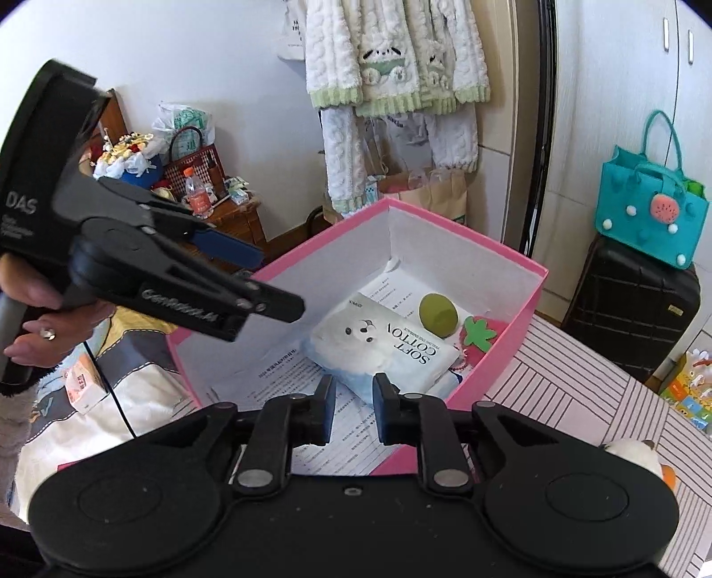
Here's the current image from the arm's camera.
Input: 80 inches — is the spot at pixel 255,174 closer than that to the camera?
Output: yes
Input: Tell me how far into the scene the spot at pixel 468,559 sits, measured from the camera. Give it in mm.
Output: Roughly 36 millimetres from the viewpoint.
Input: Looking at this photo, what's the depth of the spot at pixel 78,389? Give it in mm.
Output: Roughly 585 millimetres.
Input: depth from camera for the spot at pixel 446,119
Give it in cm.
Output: 97.1 centimetres, roughly.
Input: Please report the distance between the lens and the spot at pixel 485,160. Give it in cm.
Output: The spot at pixel 485,160 sits about 108.2 centimetres away.
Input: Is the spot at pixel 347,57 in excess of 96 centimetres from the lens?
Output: no
